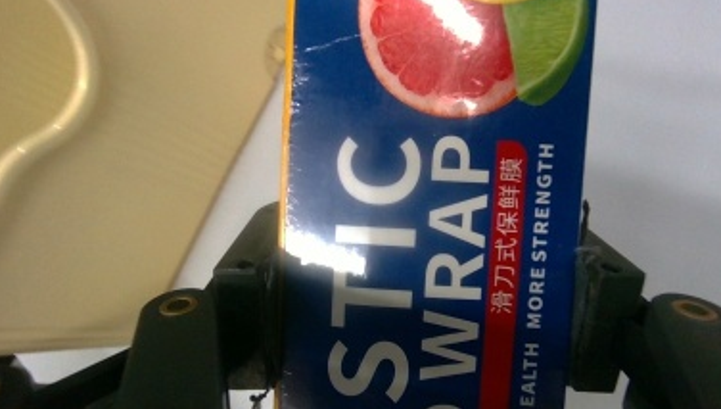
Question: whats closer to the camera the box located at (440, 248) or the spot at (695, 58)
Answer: the box located at (440, 248)

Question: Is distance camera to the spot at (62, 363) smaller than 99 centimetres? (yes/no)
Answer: yes

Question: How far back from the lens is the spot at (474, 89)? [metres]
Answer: 0.073 metres

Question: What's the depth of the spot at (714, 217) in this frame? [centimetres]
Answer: 20.3 centimetres

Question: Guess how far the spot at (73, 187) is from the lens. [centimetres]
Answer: 26.3 centimetres

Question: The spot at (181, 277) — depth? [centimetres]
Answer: 36.0 centimetres

